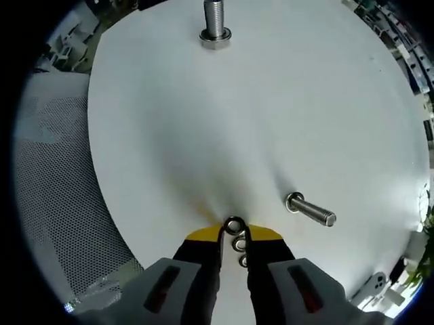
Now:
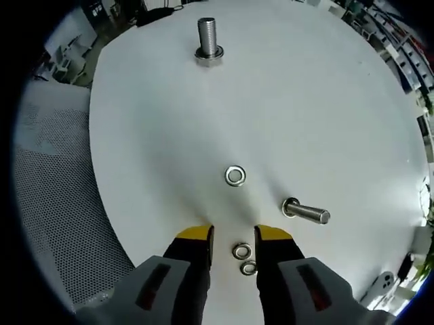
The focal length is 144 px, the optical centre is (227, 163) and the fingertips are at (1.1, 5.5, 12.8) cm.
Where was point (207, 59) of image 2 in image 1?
[213, 42]
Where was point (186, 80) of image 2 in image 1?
[190, 63]
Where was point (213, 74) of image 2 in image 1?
[220, 58]
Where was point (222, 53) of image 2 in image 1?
[229, 35]
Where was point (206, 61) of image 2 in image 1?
[212, 44]
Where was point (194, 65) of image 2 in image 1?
[198, 48]
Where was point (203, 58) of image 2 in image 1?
[208, 40]
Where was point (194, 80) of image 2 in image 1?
[198, 63]
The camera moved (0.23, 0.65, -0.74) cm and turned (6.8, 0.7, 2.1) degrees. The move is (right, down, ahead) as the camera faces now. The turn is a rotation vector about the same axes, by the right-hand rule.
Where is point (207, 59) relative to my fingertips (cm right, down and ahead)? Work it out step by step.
In image 1: (213, 42)
Lens distortion: too large to triangulate
Estimated depth ≈ 13.6 cm
Right of the camera ≈ -2.3 cm
Down from the camera ≈ -12.2 cm
Offset = (right, down, depth) − fingertips = (-2.3, -12.2, 13.6) − (1.1, 5.5, 12.8) = (-3.4, -17.7, 0.8) cm
If I closed now, would that point be between the fingertips? no
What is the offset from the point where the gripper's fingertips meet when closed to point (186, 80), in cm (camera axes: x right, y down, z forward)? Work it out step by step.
In image 1: (190, 63)
Lens distortion: too large to triangulate
Estimated depth ≈ 14.7 cm
Right of the camera ≈ -4.9 cm
Down from the camera ≈ -9.9 cm
Offset = (right, down, depth) − fingertips = (-4.9, -9.9, 14.7) − (1.1, 5.5, 12.8) = (-6.0, -15.4, 1.9) cm
If I closed now, would that point be between the fingertips? no
